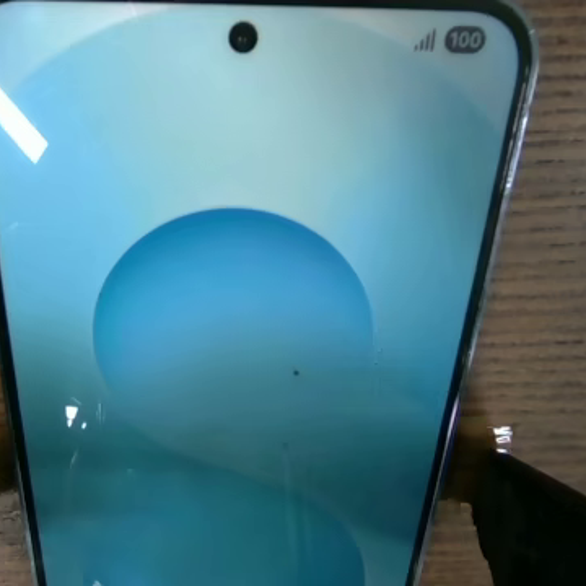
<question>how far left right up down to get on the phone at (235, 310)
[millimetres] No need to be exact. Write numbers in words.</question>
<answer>Right two millimetres, then up thirty-five millimetres.</answer>
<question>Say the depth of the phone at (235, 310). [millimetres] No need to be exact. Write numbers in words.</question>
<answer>Eighty millimetres.</answer>
